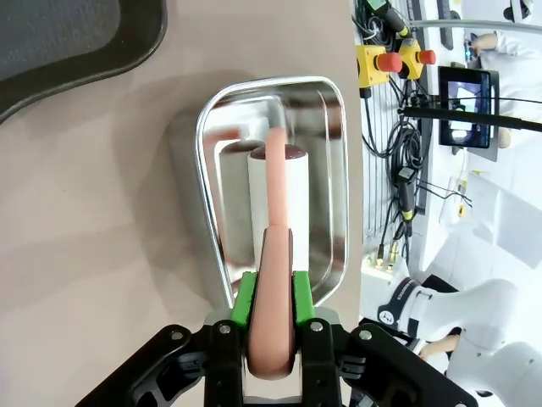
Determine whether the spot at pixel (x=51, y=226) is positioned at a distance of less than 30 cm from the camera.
yes

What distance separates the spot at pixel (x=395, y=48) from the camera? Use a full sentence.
From where the picture was taken, the spot at pixel (x=395, y=48) is about 63.3 cm away.

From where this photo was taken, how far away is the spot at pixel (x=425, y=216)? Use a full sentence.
Judging by eye, the spot at pixel (x=425, y=216) is 90.3 cm from the camera.

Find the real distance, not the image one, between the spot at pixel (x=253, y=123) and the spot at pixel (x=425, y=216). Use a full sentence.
As the crow flies, the spot at pixel (x=253, y=123) to the spot at pixel (x=425, y=216) is 84.8 cm.

